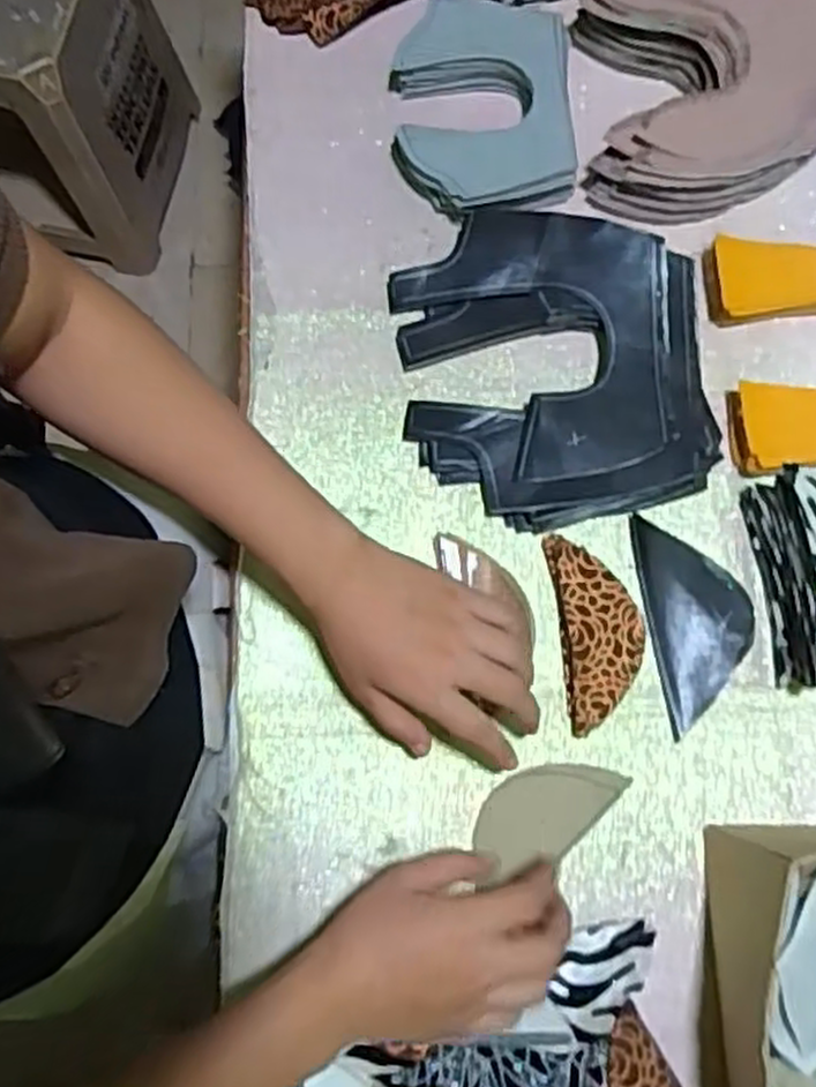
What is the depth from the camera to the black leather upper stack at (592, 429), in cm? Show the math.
Edge pixels: (403, 423), (717, 425)
Physical size across the line of sight ≈ 20.4 cm
Apparent size = sqrt((717 - 403)^2 + (425 - 423)^2) = 314 px
Focal length ≈ 870 px
Depth = focal length * physical size / apparent size = 870 * 20.4 / 314 = 56.5 cm
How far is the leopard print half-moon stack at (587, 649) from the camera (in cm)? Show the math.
Edge pixels: (557, 535), (588, 736)
Physical size across the line of sight ≈ 12.5 cm
Apparent size = sqrt((588 - 557)^2 + (736 - 535)^2) = 203 px
Depth = focal length * physical size / apparent size = 870 * 12.5 / 203 = 53.6 cm
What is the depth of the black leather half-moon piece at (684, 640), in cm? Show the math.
Edge pixels: (632, 515), (683, 738)
Physical size across the line of sight ≈ 14.1 cm
Apparent size = sqrt((683 - 632)^2 + (738 - 515)^2) = 229 px
Depth = focal length * physical size / apparent size = 870 * 14.1 / 229 = 53.6 cm
